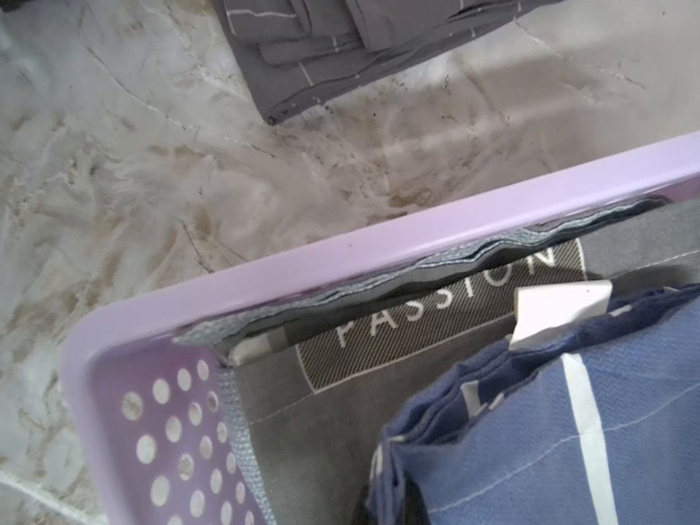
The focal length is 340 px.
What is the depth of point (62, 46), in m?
0.17
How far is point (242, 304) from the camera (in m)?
0.10
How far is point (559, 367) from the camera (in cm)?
10.7
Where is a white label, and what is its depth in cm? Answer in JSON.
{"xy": [562, 312], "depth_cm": 11.3}
